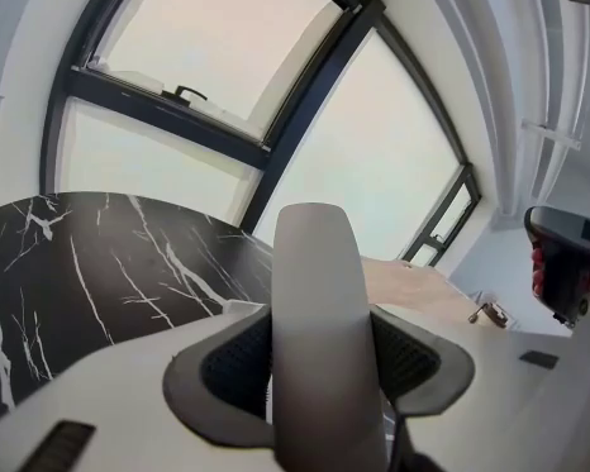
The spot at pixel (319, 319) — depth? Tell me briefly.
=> Somewhere near 91 millimetres.
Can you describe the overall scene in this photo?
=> The view is tilted and distorted by a wide lens, showing a room with large dark-framed windows and pale walls with pipes along the upper right. A tall pale grey piece with dark curved parts on either side stands in the foreground. A black surface with white veins is on the left, and a dark device is at the right edge.
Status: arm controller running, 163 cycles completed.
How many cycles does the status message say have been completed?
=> The status message says 163 cycles have been completed.
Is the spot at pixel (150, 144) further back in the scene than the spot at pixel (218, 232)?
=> yes
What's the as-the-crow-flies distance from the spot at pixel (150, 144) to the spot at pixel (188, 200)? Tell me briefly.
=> Estimated: 281 millimetres.
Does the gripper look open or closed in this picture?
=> It's hard to tell
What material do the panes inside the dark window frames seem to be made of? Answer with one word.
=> Glass
